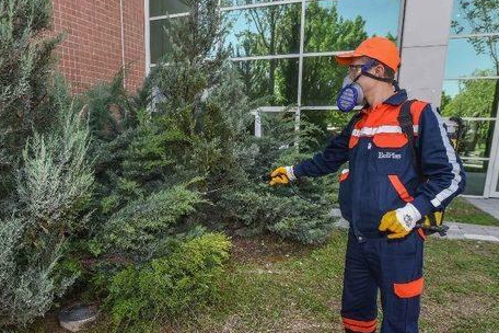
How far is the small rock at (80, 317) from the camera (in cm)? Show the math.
Opposite edges: (59, 325), (97, 309)
Actual size ≈ 34.2 cm
Size in pixels = sqrt((97 - 59)^2 + (325 - 309)^2) = 41 px
Focal length ≈ 380 px
Depth = focal length * actual size / size in pixels = 380 * 34.2 / 41 = 317.0 cm
